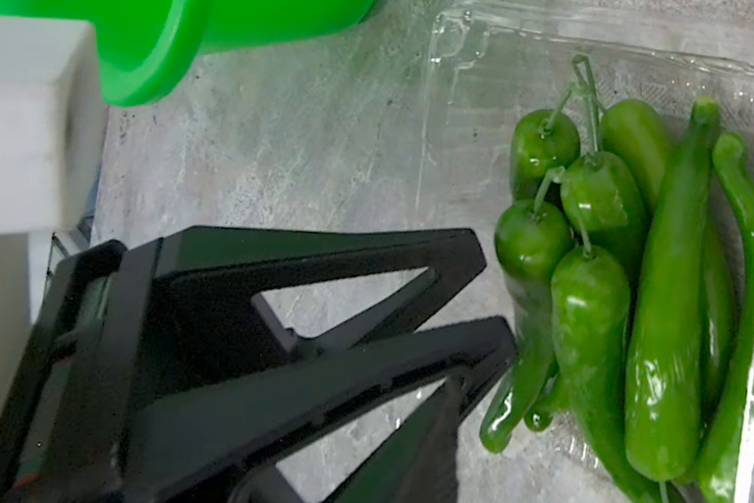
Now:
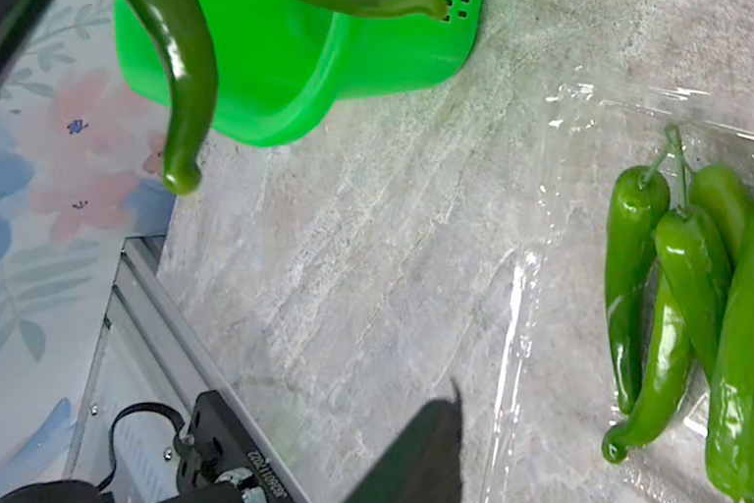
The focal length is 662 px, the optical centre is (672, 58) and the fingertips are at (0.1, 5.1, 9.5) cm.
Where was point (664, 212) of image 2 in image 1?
[572, 161]
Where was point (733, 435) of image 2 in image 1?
[651, 414]
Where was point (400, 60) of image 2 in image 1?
out of view
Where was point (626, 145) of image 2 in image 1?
[550, 81]
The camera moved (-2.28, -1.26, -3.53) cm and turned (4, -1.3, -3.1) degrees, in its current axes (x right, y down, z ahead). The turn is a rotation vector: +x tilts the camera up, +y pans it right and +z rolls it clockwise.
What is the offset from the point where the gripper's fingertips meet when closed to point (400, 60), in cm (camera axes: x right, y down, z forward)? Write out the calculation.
Match in image 1: out of view, so can't triangulate
Estimated depth: about 31.0 cm
Right of the camera = (x - centre x) * depth / focal length = (400 - 672) * 31.0 / 662 = -12.7 cm
Down from the camera = (y - centre y) * depth / focal length = (60 - 58) * 31.0 / 662 = 0.1 cm
Offset = (right, down, depth) - fingertips = (-12.7, 0.1, 31.0) - (0.1, 5.1, 9.5) = (-12.8, -5.0, 21.5) cm
Between the fingers? no
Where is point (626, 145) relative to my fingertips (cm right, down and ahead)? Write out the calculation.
Match in image 1: (550, 81)
Lens distortion: small
Corrected for the turn = (550, 81) rotated by (-4, 1.3, 3.1) degrees = (563, 121)
Disparity in x = 563 - 626 = -63 px
Pixels from centre = 563 - 672 = -109 px
Depth = (focal length * move right - pixels from centre * move ahead) / disparity = (662 * (-2.28) - (-109) * (-3.53)) / (-63) = (-1509.36 - 384.77) / (-63) = -1894.13 / (-63) = 30.1 cm
Right of the camera: about -2.1 cm
Down from the camera: about 3.7 cm
Offset = (right, down, depth) - fingertips = (-2.1, 3.7, 30.1) - (0.1, 5.1, 9.5) = (-2.2, -1.4, 20.6) cm
Between the fingers? no
